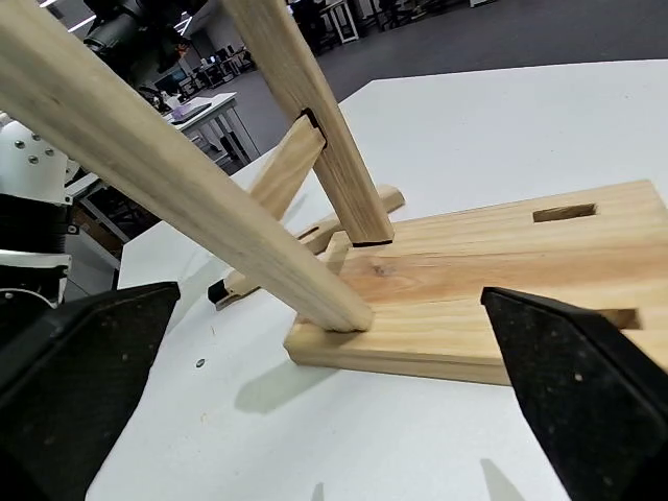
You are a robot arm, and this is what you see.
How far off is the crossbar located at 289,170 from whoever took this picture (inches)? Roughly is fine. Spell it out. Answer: eight inches
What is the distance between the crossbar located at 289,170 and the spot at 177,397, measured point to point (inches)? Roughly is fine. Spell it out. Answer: nine inches
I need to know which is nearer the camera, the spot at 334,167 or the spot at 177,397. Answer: the spot at 334,167
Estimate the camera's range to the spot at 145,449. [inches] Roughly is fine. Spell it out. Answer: ten inches
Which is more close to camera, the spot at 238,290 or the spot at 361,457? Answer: the spot at 361,457
